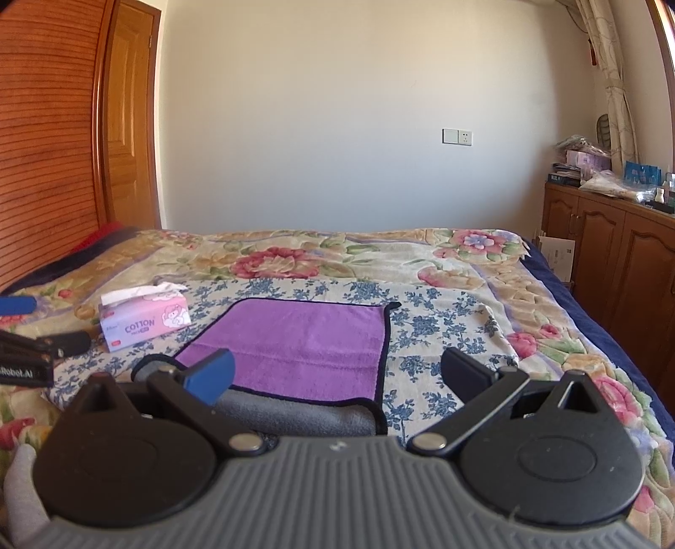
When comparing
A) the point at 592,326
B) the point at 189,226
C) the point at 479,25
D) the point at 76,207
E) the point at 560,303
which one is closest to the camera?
the point at 592,326

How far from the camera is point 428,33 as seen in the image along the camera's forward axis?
4.415 feet

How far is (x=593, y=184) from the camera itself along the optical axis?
104.7 cm

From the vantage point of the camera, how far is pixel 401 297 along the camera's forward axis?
607 millimetres

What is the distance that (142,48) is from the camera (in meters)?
1.358

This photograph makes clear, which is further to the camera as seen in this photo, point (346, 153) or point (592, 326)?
point (346, 153)

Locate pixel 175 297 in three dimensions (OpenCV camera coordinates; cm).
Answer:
(-27.0, 3.5, 46.7)

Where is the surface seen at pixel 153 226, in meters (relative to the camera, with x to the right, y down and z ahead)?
(-1.281, -0.348, 1.865)

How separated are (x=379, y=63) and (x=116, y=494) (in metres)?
1.914

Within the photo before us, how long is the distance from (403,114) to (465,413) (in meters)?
1.797

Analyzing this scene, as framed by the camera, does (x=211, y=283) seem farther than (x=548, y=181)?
No

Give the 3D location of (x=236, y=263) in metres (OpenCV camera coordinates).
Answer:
(-0.298, -0.038, 0.880)

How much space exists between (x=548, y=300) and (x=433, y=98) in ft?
4.563

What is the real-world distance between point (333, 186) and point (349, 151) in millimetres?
224

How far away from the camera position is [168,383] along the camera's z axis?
0.076m

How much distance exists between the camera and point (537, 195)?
5.195ft

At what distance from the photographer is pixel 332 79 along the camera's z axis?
1.533 meters

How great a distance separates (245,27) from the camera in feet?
4.718

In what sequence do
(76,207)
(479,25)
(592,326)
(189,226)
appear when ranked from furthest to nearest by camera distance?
(189,226)
(479,25)
(76,207)
(592,326)

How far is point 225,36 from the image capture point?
4.825 ft

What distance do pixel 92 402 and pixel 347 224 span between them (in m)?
1.812

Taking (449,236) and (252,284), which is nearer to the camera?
(252,284)

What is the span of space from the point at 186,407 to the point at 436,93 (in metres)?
1.865
